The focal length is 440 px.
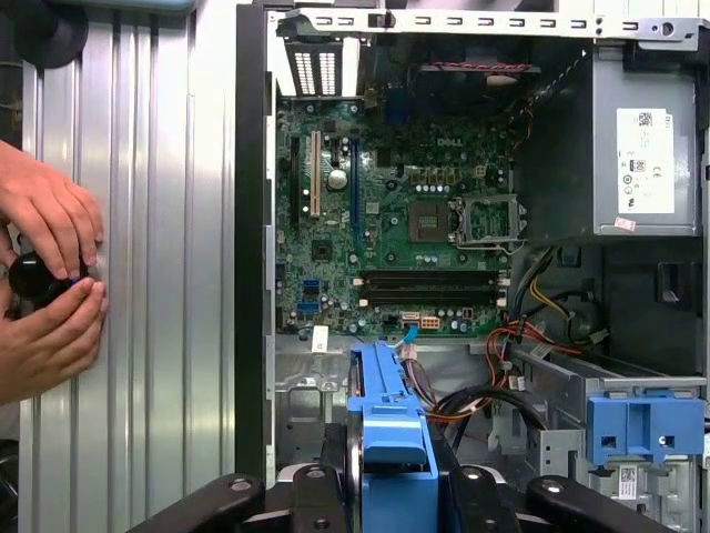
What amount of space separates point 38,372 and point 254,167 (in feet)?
1.06

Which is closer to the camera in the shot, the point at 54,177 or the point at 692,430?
the point at 692,430

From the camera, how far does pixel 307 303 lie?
1.473ft

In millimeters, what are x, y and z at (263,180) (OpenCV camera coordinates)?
(-62, -62, 298)

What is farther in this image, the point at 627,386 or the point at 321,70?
the point at 321,70

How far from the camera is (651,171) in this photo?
32.1 cm

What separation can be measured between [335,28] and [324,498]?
296mm

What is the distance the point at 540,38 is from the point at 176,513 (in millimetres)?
348

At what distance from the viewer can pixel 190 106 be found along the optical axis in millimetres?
468

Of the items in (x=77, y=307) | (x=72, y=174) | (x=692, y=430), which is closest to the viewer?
(x=692, y=430)

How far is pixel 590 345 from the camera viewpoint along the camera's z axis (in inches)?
18.18

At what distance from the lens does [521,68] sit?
1.030 ft

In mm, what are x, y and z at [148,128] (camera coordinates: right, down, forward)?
(-221, -154, 465)

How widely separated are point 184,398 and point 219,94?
12.89 inches

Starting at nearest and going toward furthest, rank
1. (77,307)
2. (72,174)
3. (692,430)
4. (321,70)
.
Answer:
1. (692,430)
2. (321,70)
3. (77,307)
4. (72,174)

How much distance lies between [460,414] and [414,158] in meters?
0.26

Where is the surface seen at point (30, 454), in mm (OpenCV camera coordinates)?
(-345, 194, 461)

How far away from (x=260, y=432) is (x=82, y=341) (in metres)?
0.25

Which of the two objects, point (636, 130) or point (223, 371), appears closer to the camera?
point (636, 130)

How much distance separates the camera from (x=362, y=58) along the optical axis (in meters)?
0.36

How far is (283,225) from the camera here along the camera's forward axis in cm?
45.2

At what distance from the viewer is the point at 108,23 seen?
18.27 inches

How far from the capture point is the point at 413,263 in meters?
0.46
